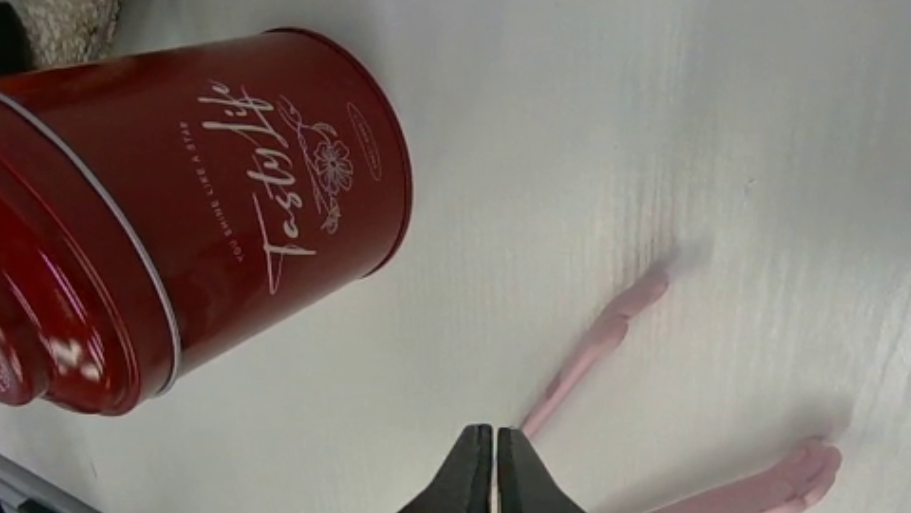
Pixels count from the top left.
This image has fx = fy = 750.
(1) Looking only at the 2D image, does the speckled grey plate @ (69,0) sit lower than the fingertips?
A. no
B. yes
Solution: A
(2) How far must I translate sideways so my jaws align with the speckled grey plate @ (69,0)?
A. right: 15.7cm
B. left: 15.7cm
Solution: B
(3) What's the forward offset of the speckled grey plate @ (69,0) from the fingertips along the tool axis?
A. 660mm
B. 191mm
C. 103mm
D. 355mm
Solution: B
